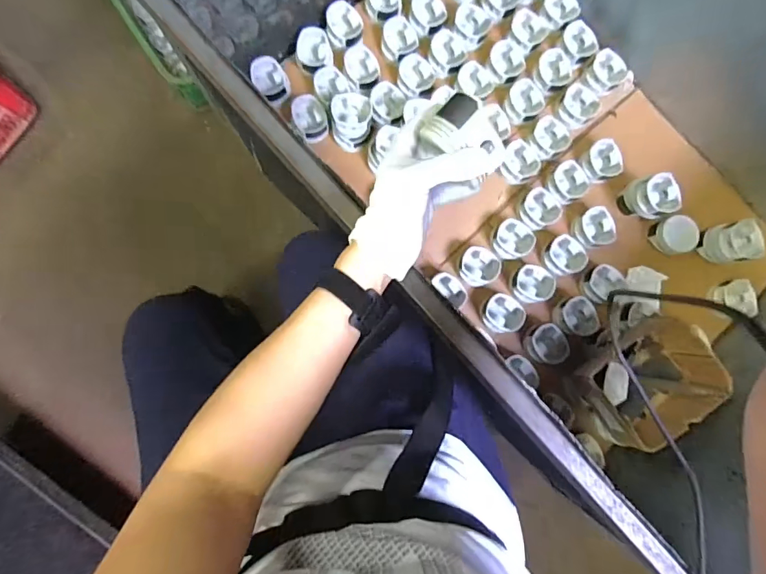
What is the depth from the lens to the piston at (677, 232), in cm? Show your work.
Opposite edges: (648, 235), (700, 235)
True span parallel to the image plane ≈ 10.6 cm
Span in the image = 700 - 648 = 52 px
Focal length ≈ 430 px
Depth = focal length * true span / span in the image = 430 * 10.6 / 52 = 87.7 cm
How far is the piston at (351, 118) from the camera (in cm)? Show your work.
Opposite edges: (351, 92), (351, 152)
True span parallel to the image plane ≈ 11.8 cm
Span in the image = 152 - 92 = 60 px
Depth = focal length * true span / span in the image = 430 * 11.8 / 60 = 84.6 cm
